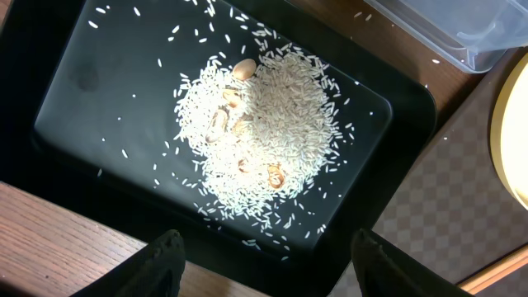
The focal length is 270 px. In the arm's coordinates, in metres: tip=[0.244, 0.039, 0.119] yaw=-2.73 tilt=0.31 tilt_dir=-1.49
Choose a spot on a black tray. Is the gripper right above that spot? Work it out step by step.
Black tray: at (77, 120)
Spot straight below the gripper: (249, 165)
Error right in the picture ≈ -0.132 m
Error up in the picture ≈ 0.036 m
Picture right, in the arm's axes = (cos(yaw), sin(yaw)) = (cos(-2.73), sin(-2.73)) = (-0.916, -0.400)
Picture up, in the arm's axes = (-sin(yaw), cos(yaw)) = (0.400, -0.916)
Move = error right × picture right + error up × picture up = -0.132 × (-0.916, -0.400) + 0.036 × (0.400, -0.916) = (0.135, 0.020) m
New position = tip + move = (0.244, 0.039) + (0.135, 0.020) = (0.379, 0.059) m
Length of the move = √(0.135² + 0.020²) = 0.136 m
Lined up (within 0.02 m)? 0.136 ≥ 0.02, so no
